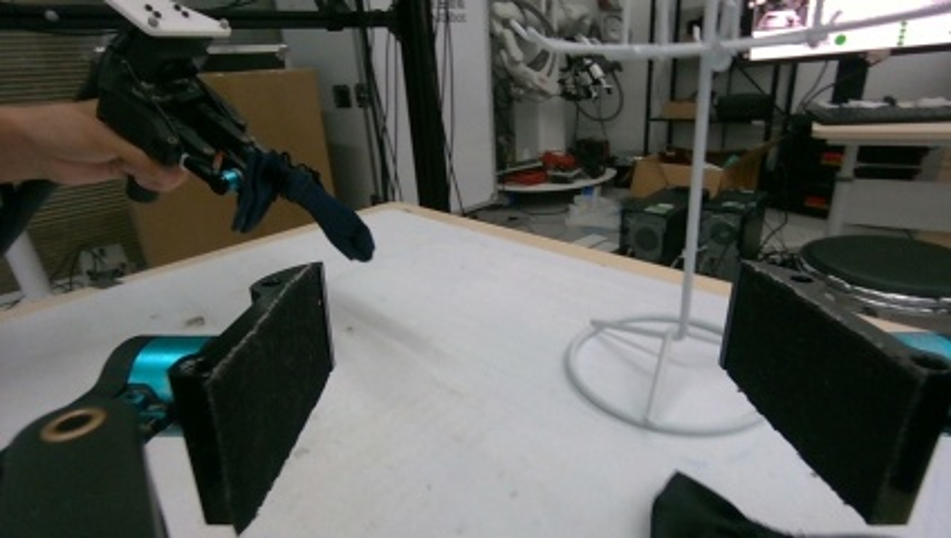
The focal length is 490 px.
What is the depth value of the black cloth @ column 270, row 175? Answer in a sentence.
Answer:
I'd estimate 332 millimetres.
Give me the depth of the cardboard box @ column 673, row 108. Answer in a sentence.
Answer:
I'd say 2961 millimetres.
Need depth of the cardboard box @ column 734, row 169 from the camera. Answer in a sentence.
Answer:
That's 2356 millimetres.
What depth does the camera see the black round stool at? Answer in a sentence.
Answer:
The black round stool sits about 928 millimetres away.
